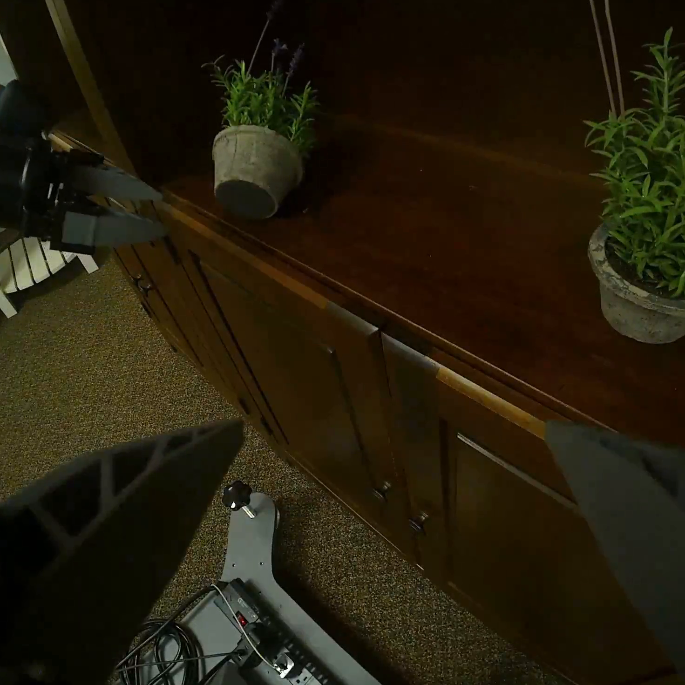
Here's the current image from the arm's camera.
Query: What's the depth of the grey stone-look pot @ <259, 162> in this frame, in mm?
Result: 439
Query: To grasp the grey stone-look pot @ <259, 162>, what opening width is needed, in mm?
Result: 90
